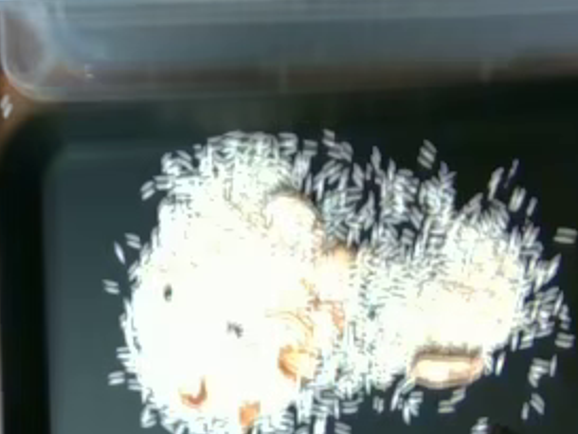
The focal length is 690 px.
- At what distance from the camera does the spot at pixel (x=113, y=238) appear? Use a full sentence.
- The range from the camera to the spot at pixel (x=113, y=238) is 11.3 in.
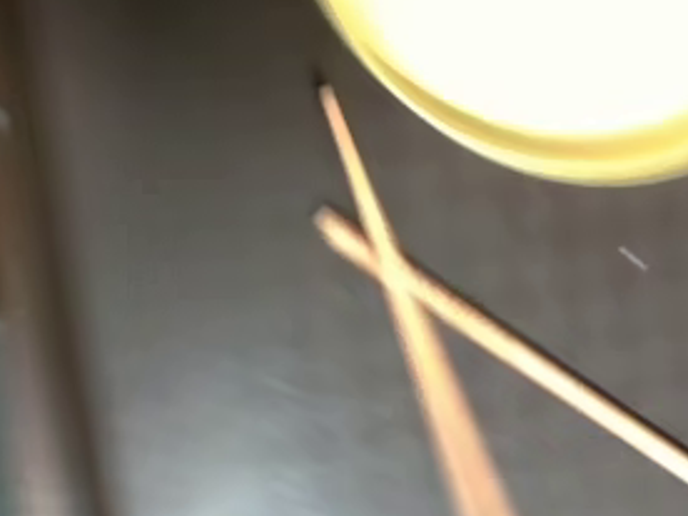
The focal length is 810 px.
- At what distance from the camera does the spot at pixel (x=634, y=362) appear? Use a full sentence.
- The range from the camera to the spot at pixel (x=634, y=362) is 10.8 in.
